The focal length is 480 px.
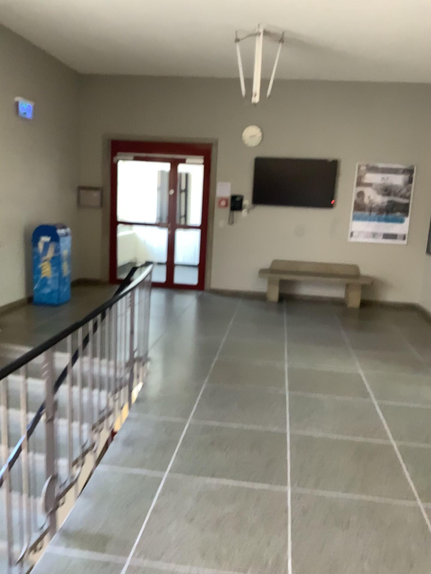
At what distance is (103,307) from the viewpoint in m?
3.09

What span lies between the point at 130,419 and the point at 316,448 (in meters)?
1.28

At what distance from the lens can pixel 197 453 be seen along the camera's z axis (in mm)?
2938

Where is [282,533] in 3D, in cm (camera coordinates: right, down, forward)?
(32, 119, 226)

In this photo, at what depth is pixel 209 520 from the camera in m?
2.33

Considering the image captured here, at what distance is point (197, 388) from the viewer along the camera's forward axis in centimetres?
394

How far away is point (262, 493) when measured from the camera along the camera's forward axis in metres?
2.56

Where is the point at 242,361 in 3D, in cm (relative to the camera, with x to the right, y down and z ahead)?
(27, 77, 463)

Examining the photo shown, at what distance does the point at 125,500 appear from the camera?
2.45 m

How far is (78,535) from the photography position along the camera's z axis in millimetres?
2184

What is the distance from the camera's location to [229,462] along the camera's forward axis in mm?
2852

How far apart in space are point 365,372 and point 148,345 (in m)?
2.14

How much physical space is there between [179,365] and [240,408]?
1002 millimetres

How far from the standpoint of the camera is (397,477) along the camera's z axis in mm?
2766

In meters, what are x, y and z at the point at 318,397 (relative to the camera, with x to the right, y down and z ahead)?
(0.83, 0.93, 3.85)

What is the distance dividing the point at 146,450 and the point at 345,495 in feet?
3.88
